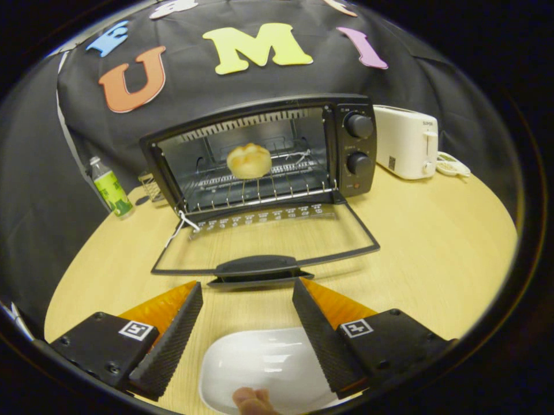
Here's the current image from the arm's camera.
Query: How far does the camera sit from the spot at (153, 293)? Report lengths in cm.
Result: 19.0 cm
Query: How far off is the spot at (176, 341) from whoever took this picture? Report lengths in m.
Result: 0.064 m
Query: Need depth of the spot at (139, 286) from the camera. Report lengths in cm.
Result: 19.9 cm
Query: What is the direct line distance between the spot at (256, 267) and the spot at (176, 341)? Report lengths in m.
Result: 0.112 m
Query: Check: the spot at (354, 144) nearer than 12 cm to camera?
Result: no
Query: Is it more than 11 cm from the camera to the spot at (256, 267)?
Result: yes
